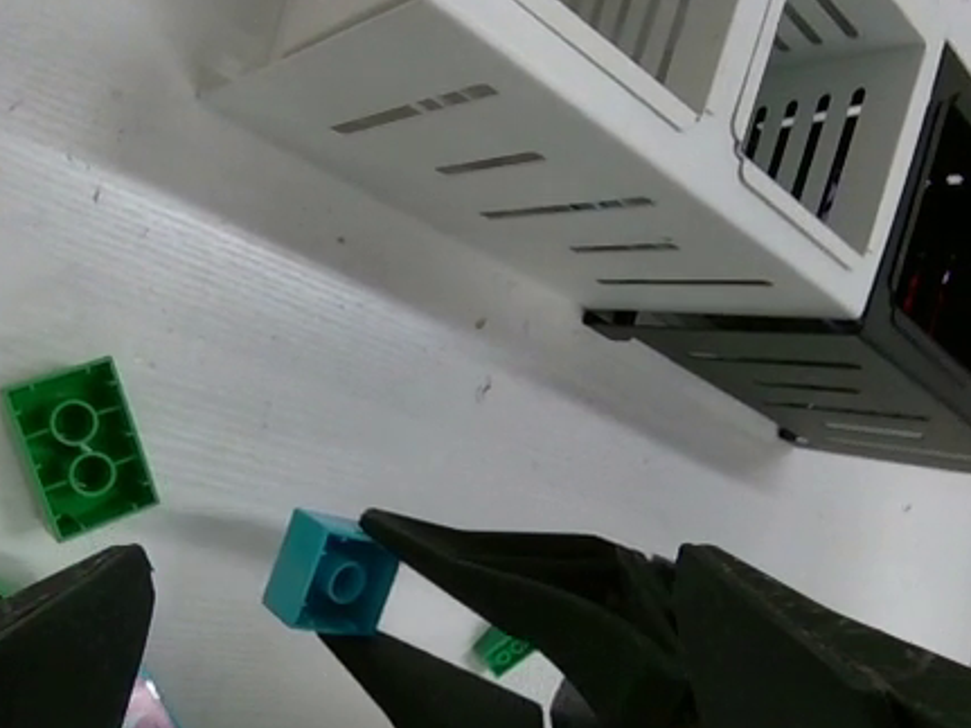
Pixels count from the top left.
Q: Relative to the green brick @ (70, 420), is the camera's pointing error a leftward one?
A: no
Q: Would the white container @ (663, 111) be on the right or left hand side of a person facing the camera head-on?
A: left
